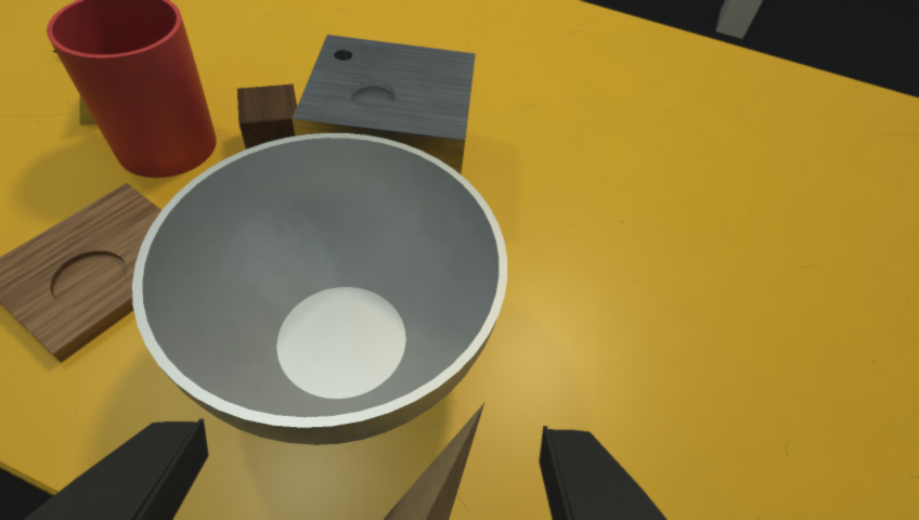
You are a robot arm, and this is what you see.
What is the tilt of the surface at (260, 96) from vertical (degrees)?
90 degrees
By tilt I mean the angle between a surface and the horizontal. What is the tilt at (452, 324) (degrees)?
54 degrees
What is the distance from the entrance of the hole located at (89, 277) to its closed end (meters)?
0.004m
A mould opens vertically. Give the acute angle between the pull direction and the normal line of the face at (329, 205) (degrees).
64 degrees
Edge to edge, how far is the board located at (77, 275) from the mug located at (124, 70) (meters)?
0.016m
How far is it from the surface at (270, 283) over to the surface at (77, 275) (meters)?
0.122m
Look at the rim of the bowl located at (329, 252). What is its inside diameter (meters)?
0.163m
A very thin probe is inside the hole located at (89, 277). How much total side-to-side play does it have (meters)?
0.042m
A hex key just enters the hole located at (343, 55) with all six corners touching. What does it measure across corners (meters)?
0.013m
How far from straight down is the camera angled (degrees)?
38 degrees
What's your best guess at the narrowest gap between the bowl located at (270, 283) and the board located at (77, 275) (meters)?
0.051m
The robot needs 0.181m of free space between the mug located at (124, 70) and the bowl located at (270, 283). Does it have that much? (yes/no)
no
